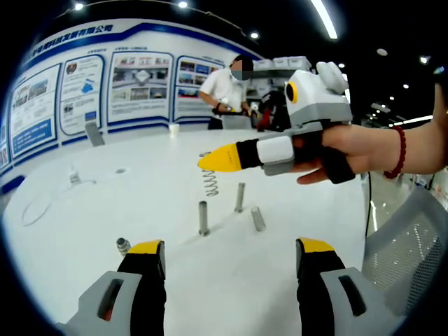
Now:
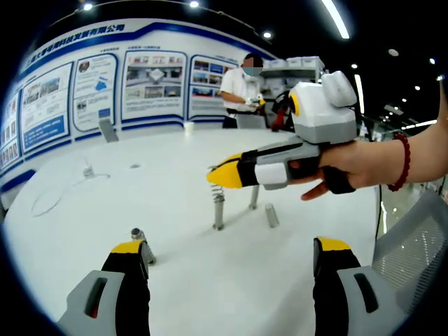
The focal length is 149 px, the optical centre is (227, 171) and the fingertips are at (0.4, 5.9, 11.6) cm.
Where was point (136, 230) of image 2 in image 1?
[122, 240]
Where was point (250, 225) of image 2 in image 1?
[236, 230]
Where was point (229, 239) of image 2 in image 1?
[215, 244]
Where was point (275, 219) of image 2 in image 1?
[261, 223]
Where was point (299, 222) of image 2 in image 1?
[286, 224]
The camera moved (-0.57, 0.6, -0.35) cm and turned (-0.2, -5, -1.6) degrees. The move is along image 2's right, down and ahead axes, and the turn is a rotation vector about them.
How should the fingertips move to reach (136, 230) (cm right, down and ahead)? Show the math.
In image 1: (122, 240)
Lens distortion: too large to triangulate
Estimated depth ~ 12.7 cm
Right of the camera ~ -9.6 cm
Down from the camera ~ 6.3 cm
Offset = (right, down, depth) - fingertips = (-9.6, 6.3, 12.7) - (0.4, 5.9, 11.6) = (-10.0, 0.4, 1.1) cm
Would closing now pinch that exact spot? no
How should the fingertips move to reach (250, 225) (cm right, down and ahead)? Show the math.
In image 1: (236, 230)
Lens distortion: small
With the camera's turn undone = (236, 230) rotated by (0.2, 5, 1.6) degrees = (247, 230)
Parallax in y = 230 - 225 = 5 px, too small to triangulate
Estimated depth ~ 23.0 cm
Right of the camera ~ 3.7 cm
Down from the camera ~ 8.9 cm
Offset = (right, down, depth) - fingertips = (3.7, 8.9, 23.0) - (0.4, 5.9, 11.6) = (3.3, 3.0, 11.4) cm
Would closing now pinch that exact spot? no
